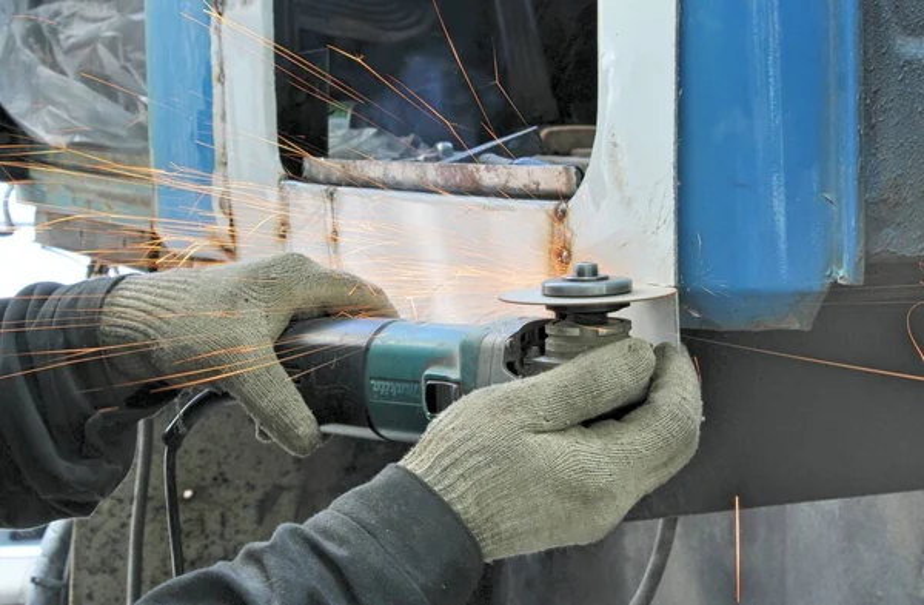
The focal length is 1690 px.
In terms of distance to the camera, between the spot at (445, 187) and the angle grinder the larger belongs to the spot at (445, 187).
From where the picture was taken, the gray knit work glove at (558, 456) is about 1135 mm away.
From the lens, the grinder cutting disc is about 1170 mm away.
